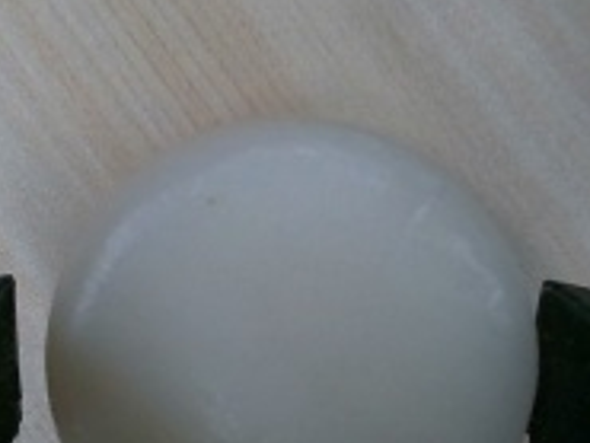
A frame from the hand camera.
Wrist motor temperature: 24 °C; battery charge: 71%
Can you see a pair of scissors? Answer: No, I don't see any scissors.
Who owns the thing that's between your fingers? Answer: I can't tell from a photo.
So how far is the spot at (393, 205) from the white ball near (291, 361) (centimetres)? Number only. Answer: 2.0
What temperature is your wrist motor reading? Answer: 24 °C.
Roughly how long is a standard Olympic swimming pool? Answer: An Olympic swimming pool is 50 metres long.
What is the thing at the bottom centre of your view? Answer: A smooth, rounded, whitish object.
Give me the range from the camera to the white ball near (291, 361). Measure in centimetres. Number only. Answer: 7.4
